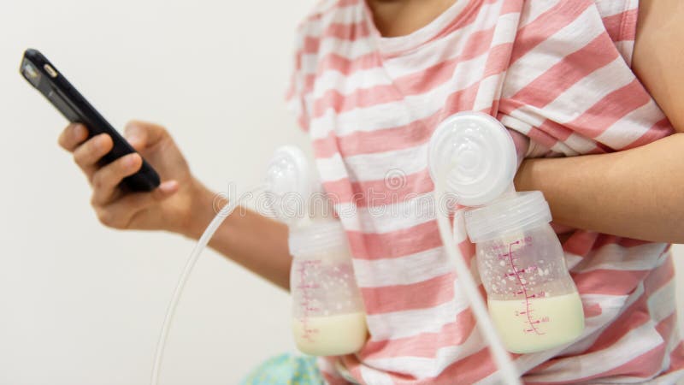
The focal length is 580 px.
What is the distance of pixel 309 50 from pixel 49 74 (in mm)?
307

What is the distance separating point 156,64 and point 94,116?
1.09 ft

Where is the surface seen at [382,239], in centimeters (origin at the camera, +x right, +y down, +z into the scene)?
(4, 4, 54)

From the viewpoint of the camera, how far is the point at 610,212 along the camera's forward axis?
429mm

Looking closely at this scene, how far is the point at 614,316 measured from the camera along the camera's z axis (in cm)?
46

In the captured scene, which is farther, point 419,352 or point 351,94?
point 351,94

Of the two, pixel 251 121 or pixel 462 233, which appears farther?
pixel 251 121

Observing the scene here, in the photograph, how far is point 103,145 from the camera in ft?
1.74

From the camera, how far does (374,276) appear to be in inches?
21.0

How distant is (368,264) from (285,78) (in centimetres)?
44

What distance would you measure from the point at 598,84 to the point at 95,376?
2.36 ft

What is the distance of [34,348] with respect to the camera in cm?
77

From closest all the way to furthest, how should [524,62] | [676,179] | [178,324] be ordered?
[676,179] → [524,62] → [178,324]

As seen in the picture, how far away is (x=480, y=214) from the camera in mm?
416

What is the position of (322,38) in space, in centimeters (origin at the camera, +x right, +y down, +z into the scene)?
(-2, -18, 66)

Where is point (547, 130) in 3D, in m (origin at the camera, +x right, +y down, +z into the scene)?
(0.16, -0.05, 0.45)

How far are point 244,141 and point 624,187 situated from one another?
574 millimetres

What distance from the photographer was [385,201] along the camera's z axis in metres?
0.55

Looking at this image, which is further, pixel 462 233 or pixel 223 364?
pixel 223 364

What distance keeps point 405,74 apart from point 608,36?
184mm

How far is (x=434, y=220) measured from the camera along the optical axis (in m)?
0.52

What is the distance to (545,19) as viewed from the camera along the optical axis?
0.46m

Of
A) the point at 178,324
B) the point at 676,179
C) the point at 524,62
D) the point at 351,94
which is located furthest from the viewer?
the point at 178,324
